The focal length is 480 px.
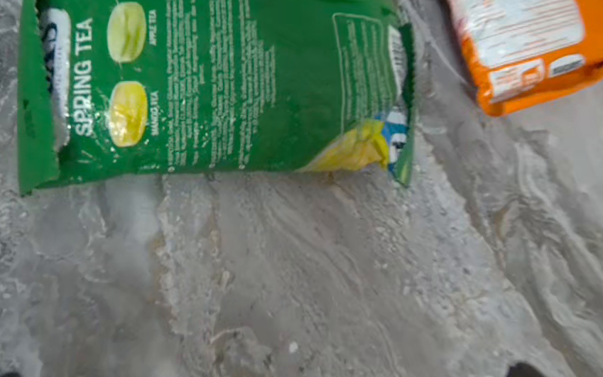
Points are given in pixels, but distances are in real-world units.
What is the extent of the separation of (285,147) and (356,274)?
0.179 feet

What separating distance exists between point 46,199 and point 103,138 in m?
0.031

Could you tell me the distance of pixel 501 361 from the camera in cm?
19.5

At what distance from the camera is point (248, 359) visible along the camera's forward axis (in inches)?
6.29

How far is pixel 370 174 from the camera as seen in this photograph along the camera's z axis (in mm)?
195

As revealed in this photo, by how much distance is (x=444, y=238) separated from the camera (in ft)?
0.655

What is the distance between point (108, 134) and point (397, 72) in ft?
0.342

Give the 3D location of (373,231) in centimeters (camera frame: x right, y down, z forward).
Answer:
(2.6, 1.5, 18.9)

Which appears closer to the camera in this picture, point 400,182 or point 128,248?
point 128,248

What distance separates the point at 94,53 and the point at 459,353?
0.160 metres

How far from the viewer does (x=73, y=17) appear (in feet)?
0.448

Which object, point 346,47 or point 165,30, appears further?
point 346,47

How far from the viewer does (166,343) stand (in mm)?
151

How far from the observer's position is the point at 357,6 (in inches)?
6.78

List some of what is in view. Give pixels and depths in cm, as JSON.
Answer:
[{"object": "green pouch", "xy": [209, 30], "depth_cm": 14.6}]

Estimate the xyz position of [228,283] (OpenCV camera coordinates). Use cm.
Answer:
(-2.5, 2.9, 16.3)

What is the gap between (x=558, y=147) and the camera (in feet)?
0.781

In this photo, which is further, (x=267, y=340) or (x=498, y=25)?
(x=498, y=25)
